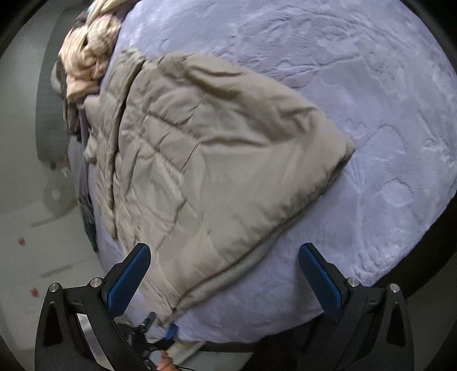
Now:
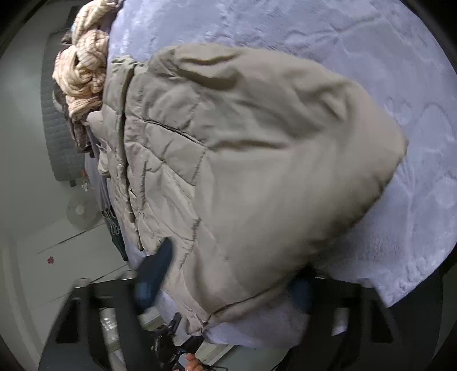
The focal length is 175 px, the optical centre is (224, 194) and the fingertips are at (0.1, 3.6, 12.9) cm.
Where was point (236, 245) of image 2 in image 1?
[220, 219]
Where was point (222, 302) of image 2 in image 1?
[198, 276]
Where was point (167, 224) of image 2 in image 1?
[150, 207]
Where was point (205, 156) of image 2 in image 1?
[198, 149]
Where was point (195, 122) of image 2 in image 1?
[193, 120]
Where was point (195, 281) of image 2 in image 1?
[172, 260]
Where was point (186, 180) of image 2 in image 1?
[177, 167]
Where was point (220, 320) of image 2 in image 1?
[189, 304]
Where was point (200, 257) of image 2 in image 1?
[179, 236]
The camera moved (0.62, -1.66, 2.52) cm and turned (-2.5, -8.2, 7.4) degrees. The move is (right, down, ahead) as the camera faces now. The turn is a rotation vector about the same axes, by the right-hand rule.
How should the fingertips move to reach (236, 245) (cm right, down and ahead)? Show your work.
Same point in image 1: (220, 219)
Lens distortion: small
Corrected for the turn = (220, 219) rotated by (2.5, 8.2, -7.4) degrees = (248, 210)
Shift in y = 210 − 245 = -35 px
Pixels from centre = 210 − 194 = 16 px
Depth = (focal length × move down − pixels from centre × move ahead) / shift = (175 × (-1.66) − 16 × 2.52) / (-35) = (-290.5 − 40.32) / (-35) = -330.82 / (-35) = 9.5 cm
Right of the camera ≈ 0.7 cm
Down from the camera ≈ 2.9 cm
From the fingertips = (right, down, depth) − fingertips = (0.7, 2.9, 9.5) − (0.1, 3.6, 12.9) = (0.6, -0.7, -3.4) cm
Is that point where the fingertips would close? maybe
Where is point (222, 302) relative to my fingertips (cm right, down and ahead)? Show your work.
Same point in image 1: (198, 276)
Lens distortion: too large to triangulate
Depth by eye ≈ 12.2 cm
Right of the camera ≈ -0.2 cm
Down from the camera ≈ 8.7 cm
From the fingertips = (right, down, depth) − fingertips = (-0.2, 8.7, 12.2) − (0.1, 3.6, 12.9) = (-0.3, 5.1, -0.7) cm
Is that point where the fingertips would close? no
